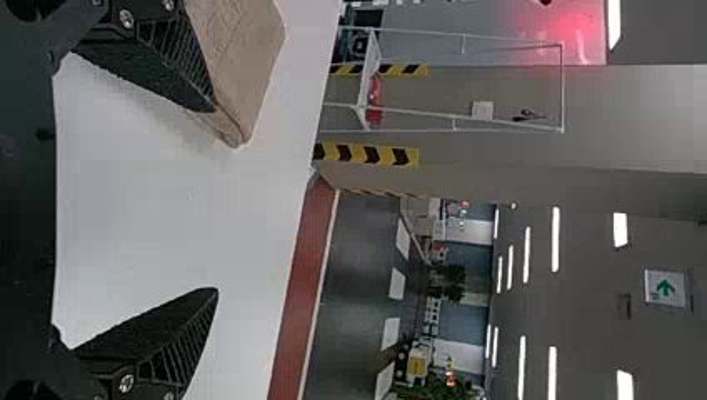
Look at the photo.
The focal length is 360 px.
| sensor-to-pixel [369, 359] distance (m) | 5.3 |
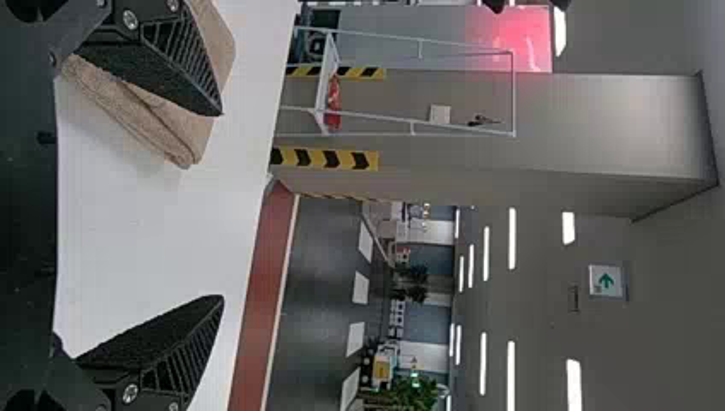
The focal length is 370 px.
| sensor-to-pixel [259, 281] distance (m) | 2.6 |
